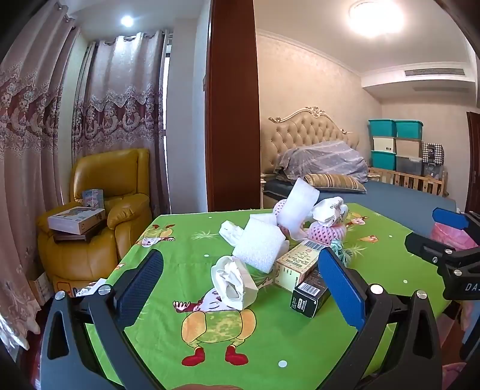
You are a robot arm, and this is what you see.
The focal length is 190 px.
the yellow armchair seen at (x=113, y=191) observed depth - 1336 millimetres
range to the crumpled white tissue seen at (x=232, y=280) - 233 millimetres
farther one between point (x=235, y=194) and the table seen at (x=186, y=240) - point (x=235, y=194)
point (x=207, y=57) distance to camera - 741 millimetres
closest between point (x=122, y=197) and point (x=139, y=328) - point (x=139, y=328)
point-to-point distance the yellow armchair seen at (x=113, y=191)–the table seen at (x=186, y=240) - 1322 millimetres
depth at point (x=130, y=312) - 61 millimetres
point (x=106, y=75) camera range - 1263 millimetres
